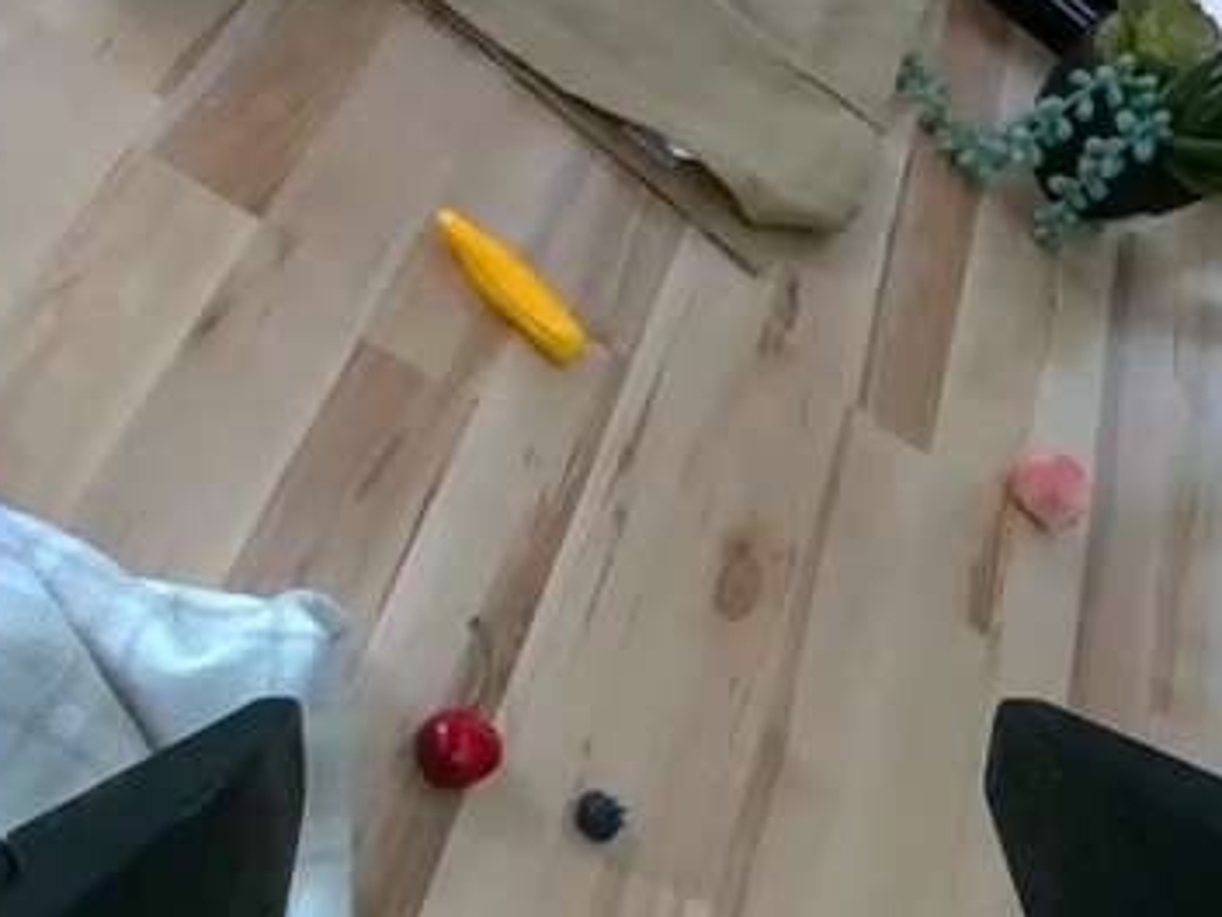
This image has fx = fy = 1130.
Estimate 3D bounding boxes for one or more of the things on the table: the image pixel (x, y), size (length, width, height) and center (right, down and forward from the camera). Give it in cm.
- red cherry: [456, 748], [2.1, 1.9, 2.1], [-4.5, 8.2, 31.1] cm

